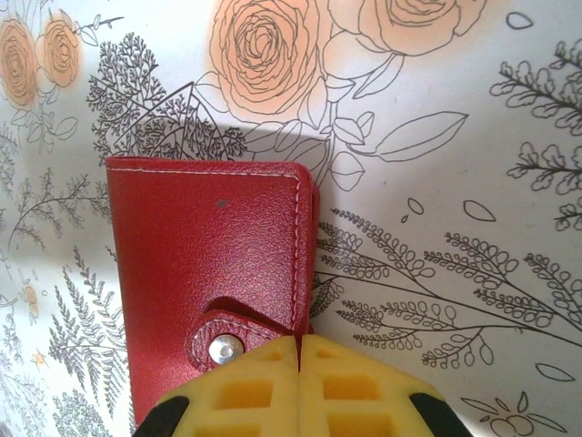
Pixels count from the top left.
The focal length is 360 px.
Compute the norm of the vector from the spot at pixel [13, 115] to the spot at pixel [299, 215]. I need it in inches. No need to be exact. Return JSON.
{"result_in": 7}

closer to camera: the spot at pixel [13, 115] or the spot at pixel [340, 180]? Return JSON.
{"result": "spot at pixel [340, 180]"}

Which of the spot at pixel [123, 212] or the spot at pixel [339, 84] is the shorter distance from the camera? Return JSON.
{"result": "spot at pixel [339, 84]"}

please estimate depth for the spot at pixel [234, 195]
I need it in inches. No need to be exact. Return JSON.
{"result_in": 4}

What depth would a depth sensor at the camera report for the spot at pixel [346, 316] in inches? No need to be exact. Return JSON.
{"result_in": 4}

